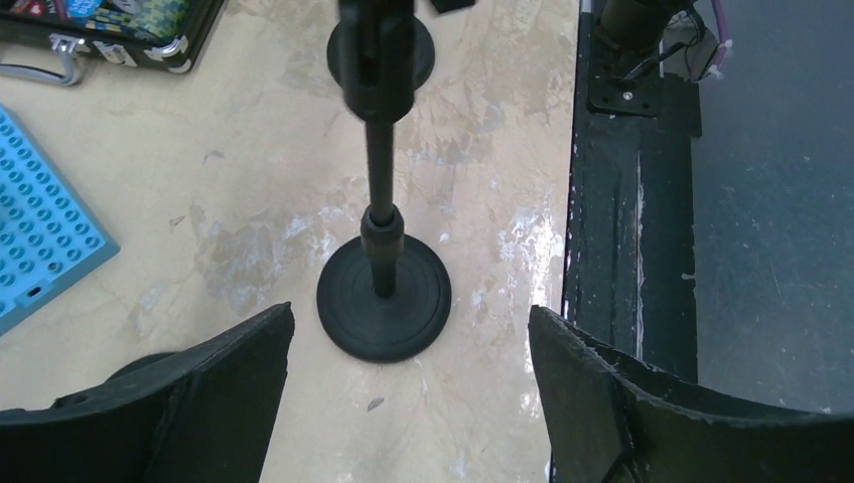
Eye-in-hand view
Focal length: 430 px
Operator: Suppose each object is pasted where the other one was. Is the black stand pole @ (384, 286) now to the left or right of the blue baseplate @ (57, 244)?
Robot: left
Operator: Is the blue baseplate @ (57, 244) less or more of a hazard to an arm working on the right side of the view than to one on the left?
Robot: less
